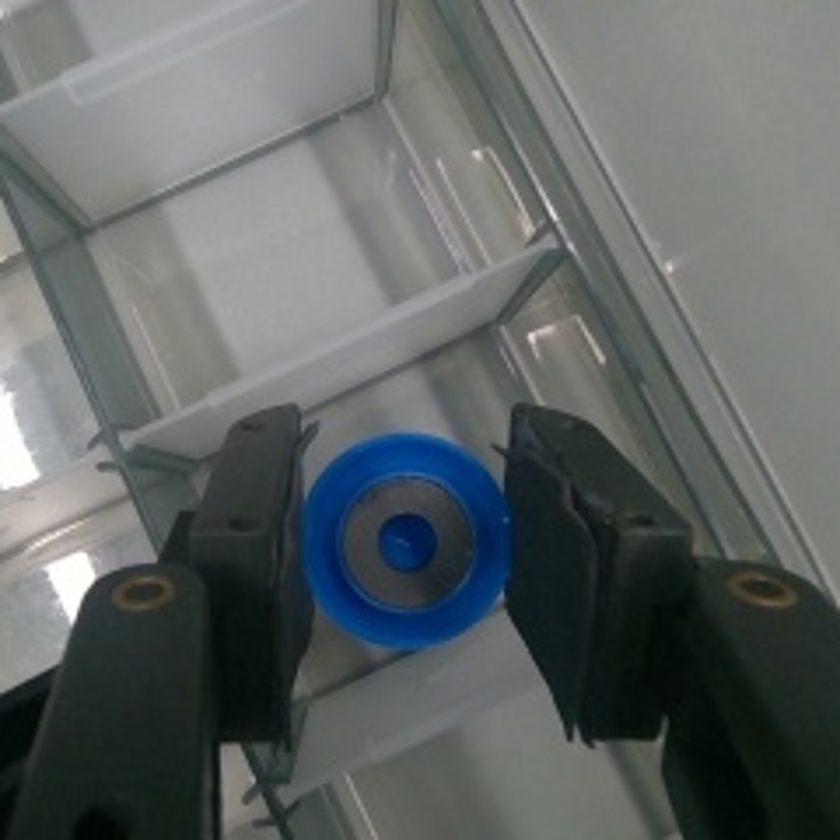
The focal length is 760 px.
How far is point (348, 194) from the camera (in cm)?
14.3
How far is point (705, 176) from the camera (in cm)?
13.9
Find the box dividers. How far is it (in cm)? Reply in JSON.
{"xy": [334, 358], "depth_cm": 9.7}
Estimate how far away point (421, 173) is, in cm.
14.3
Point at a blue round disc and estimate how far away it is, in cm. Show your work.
Location: (456, 481)
Edge pixels: (407, 432), (407, 649)
Apparent size = 649 - 432 = 217 px
Physical size ≈ 2.6 cm
Distance from the camera = focal length × physical size / apparent size = 760 × 2.6 / 217 = 9.1 cm
